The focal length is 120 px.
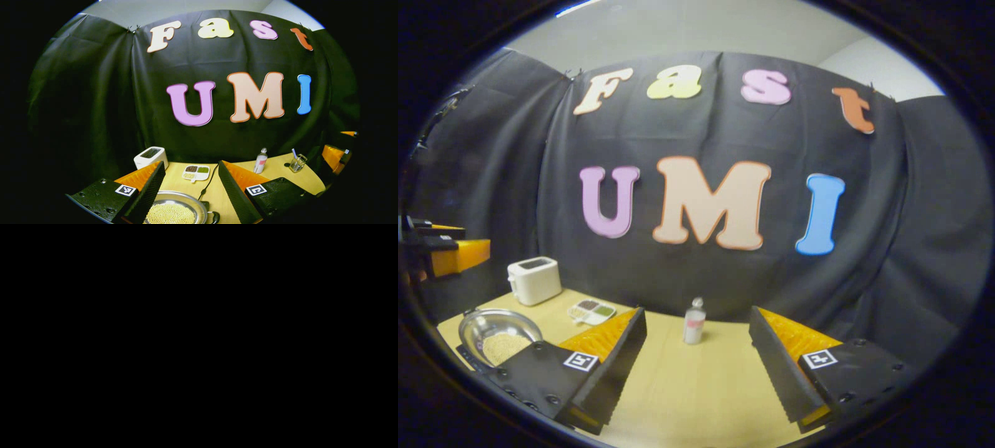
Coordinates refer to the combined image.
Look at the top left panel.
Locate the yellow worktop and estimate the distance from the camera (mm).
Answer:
(277, 169), 497 mm

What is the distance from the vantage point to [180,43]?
0.60 meters

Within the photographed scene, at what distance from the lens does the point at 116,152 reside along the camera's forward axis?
1.695 feet

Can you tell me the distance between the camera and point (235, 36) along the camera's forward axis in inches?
20.51

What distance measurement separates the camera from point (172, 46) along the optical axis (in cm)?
61.4

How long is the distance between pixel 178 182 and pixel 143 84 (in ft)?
2.44

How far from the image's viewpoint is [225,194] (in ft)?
1.30

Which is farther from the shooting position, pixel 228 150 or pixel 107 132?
pixel 228 150

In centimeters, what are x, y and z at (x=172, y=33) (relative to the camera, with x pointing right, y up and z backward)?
(-17.2, 62.1, -60.2)

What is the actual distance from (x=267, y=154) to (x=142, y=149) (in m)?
0.95

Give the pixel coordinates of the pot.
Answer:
[174, 216]

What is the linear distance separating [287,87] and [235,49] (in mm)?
403

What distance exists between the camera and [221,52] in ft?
1.84

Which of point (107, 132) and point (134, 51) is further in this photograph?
point (134, 51)

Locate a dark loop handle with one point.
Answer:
(214,217)

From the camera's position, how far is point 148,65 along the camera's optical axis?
675mm

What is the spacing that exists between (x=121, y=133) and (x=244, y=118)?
758mm

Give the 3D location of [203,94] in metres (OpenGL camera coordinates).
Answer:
(0.025, 0.109, -0.625)

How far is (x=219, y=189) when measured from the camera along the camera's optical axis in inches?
17.43
